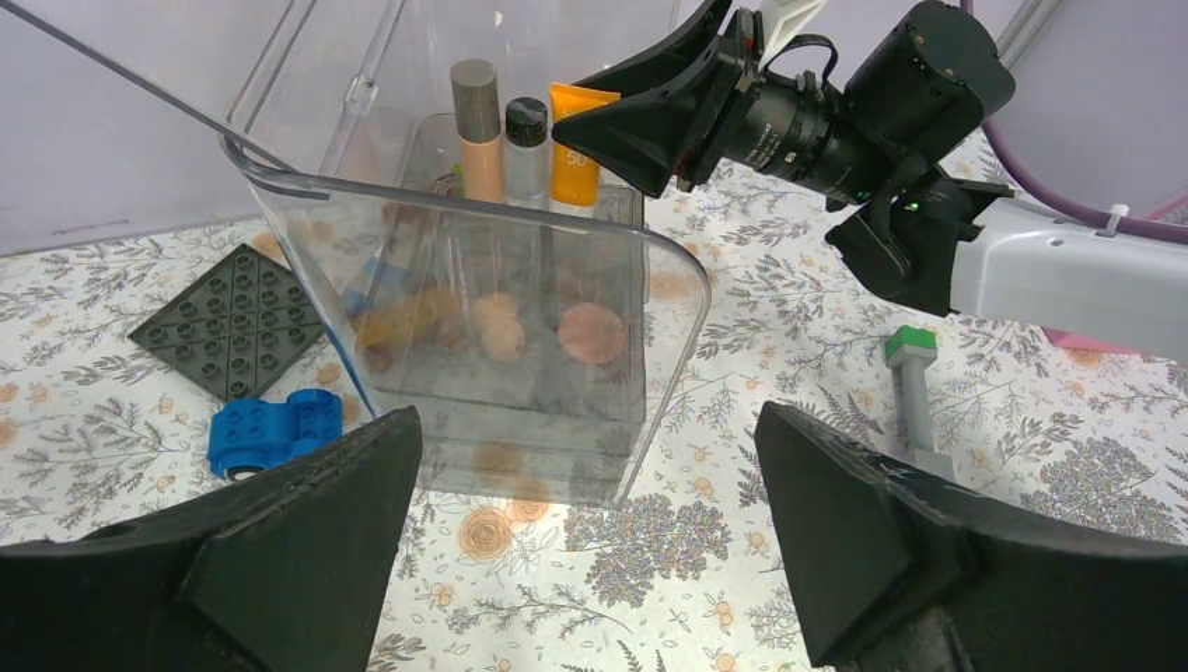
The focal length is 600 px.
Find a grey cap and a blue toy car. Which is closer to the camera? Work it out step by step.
Grey cap: at (472, 73), depth ≈ 39.3 cm
Blue toy car: at (265, 433), depth ≈ 44.9 cm
Compare the depths: 39.3 < 44.9
Answer: grey cap
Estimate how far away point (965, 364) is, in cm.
58.2
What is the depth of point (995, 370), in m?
0.58
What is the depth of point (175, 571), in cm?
6.3
